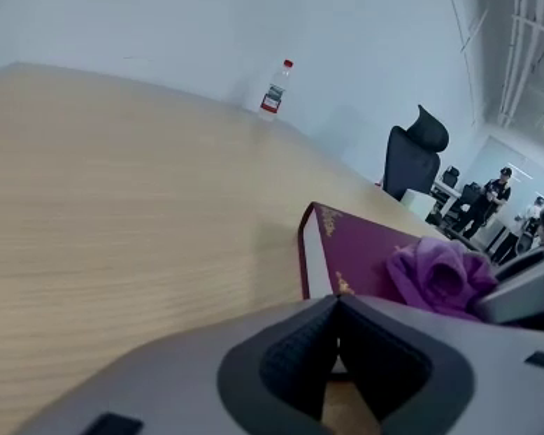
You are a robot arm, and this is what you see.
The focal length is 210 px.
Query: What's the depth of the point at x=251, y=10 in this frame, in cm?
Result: approximately 55 centimeters
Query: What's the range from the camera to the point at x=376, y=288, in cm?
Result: approximately 13 centimeters
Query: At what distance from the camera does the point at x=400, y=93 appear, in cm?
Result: approximately 116 centimeters
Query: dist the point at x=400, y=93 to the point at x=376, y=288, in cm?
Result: approximately 163 centimeters
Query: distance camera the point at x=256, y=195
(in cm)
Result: approximately 29 centimeters
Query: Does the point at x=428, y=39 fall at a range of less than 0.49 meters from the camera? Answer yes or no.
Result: no
